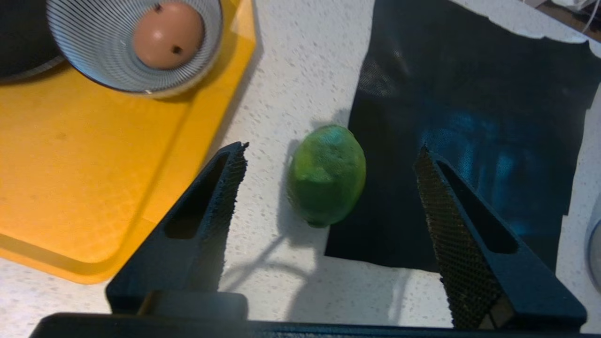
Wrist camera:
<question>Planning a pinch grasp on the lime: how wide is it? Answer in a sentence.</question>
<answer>I'd say 6.8 centimeters.</answer>
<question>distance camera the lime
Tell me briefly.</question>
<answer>Maybe 21.0 centimeters.</answer>
